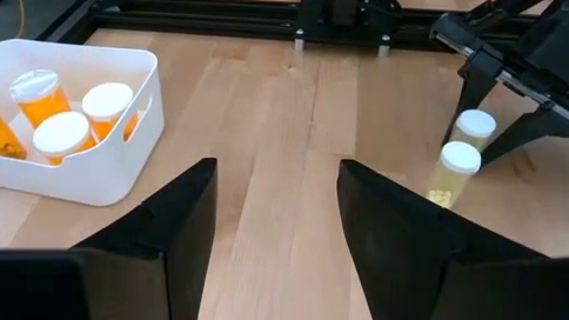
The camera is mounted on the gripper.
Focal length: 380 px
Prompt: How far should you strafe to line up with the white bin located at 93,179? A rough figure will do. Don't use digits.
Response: Thirteen centimetres left.

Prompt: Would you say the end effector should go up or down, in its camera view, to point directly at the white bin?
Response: Down.

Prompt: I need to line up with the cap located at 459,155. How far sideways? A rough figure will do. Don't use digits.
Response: Fifteen centimetres right.

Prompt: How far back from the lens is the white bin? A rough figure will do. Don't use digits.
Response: Thirty-one centimetres.

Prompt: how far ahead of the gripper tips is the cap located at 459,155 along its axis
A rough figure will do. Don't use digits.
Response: Sixteen centimetres.

